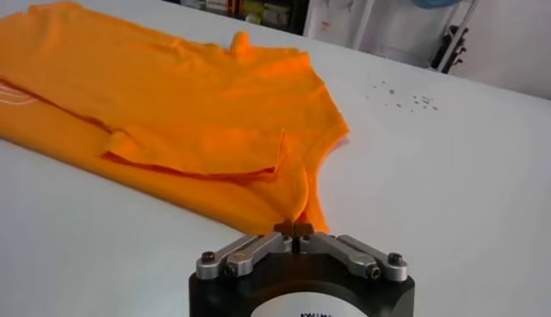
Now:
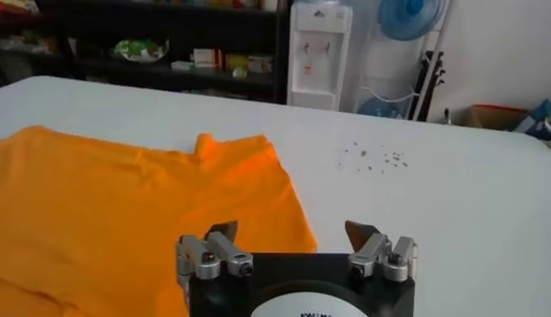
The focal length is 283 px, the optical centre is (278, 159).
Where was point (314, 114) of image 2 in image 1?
[340, 51]
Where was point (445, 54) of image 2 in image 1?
[468, 33]
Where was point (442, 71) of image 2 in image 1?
[463, 49]
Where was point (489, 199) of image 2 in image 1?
[518, 151]
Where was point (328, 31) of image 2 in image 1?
out of view
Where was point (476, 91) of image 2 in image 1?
[491, 78]
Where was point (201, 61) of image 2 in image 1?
[212, 2]
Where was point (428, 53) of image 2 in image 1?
[452, 28]
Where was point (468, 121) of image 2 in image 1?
hidden
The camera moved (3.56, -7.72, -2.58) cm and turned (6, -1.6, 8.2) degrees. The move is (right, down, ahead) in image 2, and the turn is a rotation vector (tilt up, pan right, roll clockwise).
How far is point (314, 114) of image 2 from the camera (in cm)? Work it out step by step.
Same point in image 1: (340, 51)
Lens distortion: small
With the camera's turn undone = (340, 51) rotated by (-6, 1.6, -8.2) degrees = (332, 75)
Shift in y = 75 - 114 = -39 px
Pixels from centre = 75 - 159 = -84 px
Depth = (focal length * move down - pixels from centre * move ahead) / shift = (283 * (-7.72) - (-84) * (-2.58)) / (-39) = (-2184.76 - 216.72) / (-39) = -2401.48 / (-39) = 61.6 cm
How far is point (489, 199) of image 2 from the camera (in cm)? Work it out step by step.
Same point in image 1: (518, 151)
Lens distortion: small
With the camera's turn undone = (518, 151) rotated by (-6, 1.6, -8.2) degrees = (529, 145)
Shift in y = 145 - 199 = -54 px
Pixels from centre = 145 - 159 = -14 px
Depth = (focal length * move down - pixels from centre * move ahead) / shift = (283 * (-7.72) - (-14) * (-2.58)) / (-54) = (-2184.76 - 36.12) / (-54) = -2220.88 / (-54) = 41.1 cm
